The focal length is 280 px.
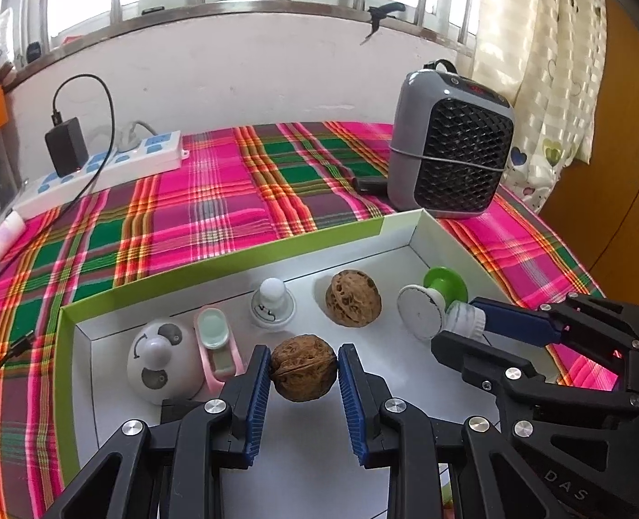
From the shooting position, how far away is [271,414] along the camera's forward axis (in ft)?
0.378

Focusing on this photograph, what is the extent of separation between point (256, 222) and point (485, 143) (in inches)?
7.96

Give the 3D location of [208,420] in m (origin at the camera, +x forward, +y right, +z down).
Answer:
(0.066, -0.031, 0.046)

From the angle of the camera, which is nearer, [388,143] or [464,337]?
[464,337]

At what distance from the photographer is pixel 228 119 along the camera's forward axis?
419 mm

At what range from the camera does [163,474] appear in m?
0.056

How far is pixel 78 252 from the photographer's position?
17.4 centimetres

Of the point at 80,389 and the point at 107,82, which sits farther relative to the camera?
the point at 107,82

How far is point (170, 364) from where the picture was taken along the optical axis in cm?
10.8

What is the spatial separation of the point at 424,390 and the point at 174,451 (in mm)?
124

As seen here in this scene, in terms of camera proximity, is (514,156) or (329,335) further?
(514,156)

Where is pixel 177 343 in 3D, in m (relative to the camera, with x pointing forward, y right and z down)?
(0.115, -0.067, 0.039)

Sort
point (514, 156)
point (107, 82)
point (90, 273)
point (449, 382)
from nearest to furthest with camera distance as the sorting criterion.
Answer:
point (449, 382) < point (90, 273) < point (107, 82) < point (514, 156)

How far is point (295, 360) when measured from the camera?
10.5 centimetres

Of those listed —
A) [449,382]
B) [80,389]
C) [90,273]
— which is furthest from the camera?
[90,273]

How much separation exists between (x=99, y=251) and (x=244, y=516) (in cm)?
21.5

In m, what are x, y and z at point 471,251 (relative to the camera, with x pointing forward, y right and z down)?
(0.218, 0.133, -0.009)

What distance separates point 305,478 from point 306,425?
0.026 metres

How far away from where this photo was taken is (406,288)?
0.491ft

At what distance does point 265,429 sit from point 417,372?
0.086 metres

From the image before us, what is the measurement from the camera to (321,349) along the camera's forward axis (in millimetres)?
110

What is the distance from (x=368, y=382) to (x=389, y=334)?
6.8 cm

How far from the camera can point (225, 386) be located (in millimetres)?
86
